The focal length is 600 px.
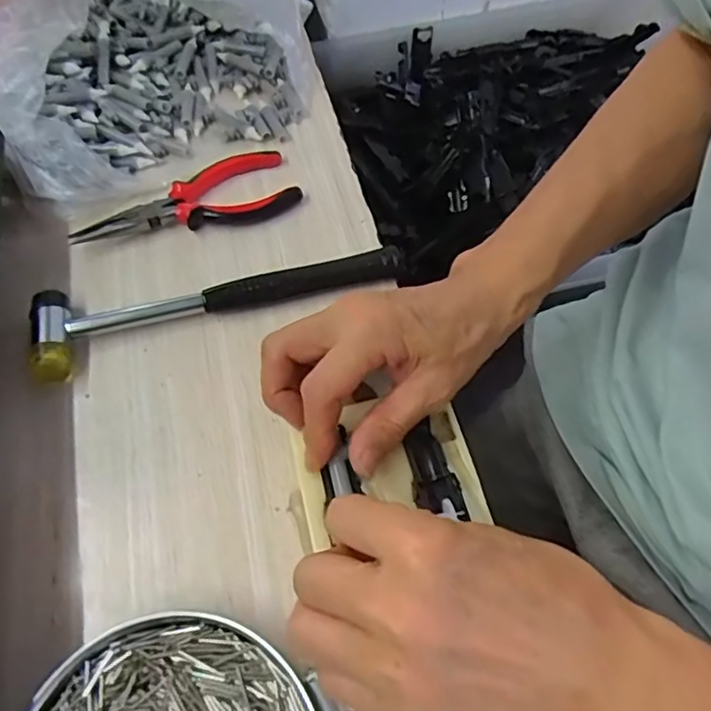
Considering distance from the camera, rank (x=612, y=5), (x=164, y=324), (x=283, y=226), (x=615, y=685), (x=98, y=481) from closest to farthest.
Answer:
(x=615, y=685)
(x=98, y=481)
(x=164, y=324)
(x=283, y=226)
(x=612, y=5)

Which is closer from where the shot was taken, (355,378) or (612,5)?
(355,378)

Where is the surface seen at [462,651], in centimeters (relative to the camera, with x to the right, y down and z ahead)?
(3.5, 9.9, 20.8)

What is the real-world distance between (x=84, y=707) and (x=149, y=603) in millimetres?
49

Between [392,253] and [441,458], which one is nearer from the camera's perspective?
[441,458]

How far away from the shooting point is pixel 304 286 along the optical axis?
1.259 feet

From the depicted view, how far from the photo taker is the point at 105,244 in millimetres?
403

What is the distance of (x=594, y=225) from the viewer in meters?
0.34

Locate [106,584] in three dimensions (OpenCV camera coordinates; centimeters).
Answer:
(-12.8, 11.7, 30.3)

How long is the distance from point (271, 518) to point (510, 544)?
5.51 inches

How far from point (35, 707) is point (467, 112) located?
59.8cm

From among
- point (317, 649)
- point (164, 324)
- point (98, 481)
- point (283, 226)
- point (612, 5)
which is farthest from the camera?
point (612, 5)

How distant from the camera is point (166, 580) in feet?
1.00

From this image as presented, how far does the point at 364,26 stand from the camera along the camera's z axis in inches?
24.93

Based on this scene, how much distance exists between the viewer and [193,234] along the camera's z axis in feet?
1.35

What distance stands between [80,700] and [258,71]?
45.2cm

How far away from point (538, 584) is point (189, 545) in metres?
0.18

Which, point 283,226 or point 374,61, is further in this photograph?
point 374,61

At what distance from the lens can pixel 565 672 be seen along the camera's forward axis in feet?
0.69

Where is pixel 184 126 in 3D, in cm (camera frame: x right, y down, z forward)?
(-13.7, -18.2, 45.7)

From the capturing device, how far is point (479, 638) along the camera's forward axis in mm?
209

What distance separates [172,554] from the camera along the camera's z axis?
1.020 ft

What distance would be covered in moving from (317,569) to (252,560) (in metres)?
0.08
